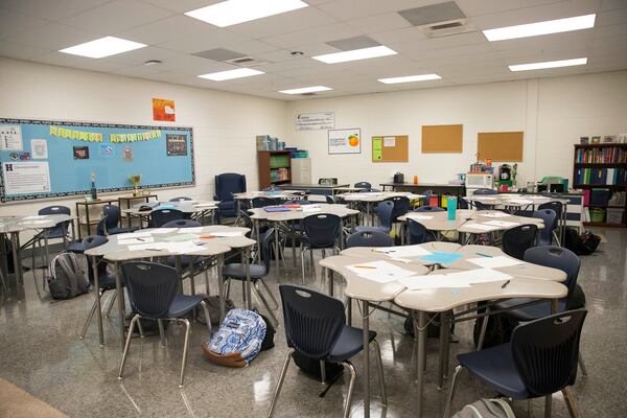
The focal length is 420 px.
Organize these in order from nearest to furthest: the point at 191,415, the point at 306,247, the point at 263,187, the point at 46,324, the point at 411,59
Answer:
the point at 191,415 < the point at 46,324 < the point at 306,247 < the point at 411,59 < the point at 263,187

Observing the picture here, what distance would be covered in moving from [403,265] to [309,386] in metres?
1.01

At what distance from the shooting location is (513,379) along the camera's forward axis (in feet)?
6.49

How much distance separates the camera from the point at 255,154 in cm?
1080

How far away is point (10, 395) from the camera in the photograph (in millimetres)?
2541

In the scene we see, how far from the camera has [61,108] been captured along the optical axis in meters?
6.86

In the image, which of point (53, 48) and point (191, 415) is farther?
point (53, 48)

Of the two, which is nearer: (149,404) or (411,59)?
(149,404)

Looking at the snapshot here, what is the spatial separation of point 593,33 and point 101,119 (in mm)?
7710

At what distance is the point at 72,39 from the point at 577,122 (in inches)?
354

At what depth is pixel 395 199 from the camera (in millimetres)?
6453

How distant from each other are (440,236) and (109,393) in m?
3.29

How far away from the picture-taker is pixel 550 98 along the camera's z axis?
28.7 feet

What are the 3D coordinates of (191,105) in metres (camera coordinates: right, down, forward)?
(-2.62, -2.24, 9.07)

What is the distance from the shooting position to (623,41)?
236 inches

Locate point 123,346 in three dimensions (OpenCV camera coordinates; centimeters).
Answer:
(-152, 110, 338)

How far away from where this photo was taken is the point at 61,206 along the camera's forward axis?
20.8 ft

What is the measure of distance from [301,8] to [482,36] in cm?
266

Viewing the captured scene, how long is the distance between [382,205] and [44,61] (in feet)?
18.3

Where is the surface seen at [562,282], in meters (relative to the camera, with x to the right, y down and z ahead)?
(1.52, 0.45, 2.58)

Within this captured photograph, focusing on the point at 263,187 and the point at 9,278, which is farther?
the point at 263,187

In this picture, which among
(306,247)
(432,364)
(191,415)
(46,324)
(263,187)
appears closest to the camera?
(191,415)

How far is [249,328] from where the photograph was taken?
123 inches
